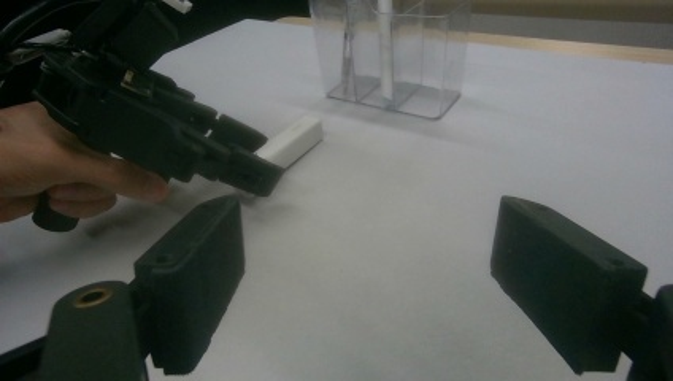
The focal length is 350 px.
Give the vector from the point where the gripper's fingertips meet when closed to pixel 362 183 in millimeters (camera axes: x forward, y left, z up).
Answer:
(140, -11, 12)

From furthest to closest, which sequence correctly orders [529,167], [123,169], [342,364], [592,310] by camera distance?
1. [529,167]
2. [123,169]
3. [342,364]
4. [592,310]

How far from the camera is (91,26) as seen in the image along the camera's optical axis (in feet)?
0.527

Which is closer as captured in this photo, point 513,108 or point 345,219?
point 345,219

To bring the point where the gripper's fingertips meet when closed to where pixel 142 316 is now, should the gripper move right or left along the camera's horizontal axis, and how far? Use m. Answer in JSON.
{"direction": "left", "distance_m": 0.043}

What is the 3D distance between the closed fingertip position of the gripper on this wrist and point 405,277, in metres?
0.092

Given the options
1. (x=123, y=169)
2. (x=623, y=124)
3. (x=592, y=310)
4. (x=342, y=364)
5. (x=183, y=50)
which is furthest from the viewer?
(x=183, y=50)

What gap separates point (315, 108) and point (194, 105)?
135 millimetres

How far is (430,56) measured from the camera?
268 millimetres

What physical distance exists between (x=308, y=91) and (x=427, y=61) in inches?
5.95

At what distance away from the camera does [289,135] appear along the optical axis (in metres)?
0.274

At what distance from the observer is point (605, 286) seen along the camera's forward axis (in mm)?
63

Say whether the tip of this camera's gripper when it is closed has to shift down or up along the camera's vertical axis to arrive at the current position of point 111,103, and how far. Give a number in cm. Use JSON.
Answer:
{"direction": "up", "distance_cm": 4.8}

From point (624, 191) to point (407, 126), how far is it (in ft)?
0.521

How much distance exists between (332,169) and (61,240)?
0.204 metres

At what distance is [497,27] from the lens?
164.2 cm

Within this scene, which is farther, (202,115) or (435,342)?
(202,115)

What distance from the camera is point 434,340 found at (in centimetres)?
16.2

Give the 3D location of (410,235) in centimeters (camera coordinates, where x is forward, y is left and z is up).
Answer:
(21.1, -4.5, -2.8)

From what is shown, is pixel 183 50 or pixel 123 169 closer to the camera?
pixel 123 169

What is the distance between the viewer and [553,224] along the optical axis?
7.8 cm

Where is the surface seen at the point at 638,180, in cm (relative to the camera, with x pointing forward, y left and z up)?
(22.0, -19.4, 0.7)

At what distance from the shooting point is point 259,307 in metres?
0.187

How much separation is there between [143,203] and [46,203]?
6.3 cm

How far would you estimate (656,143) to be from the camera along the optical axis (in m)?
0.244

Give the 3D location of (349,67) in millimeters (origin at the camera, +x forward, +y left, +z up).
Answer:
(319, -13, 114)

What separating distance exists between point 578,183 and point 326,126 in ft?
0.661
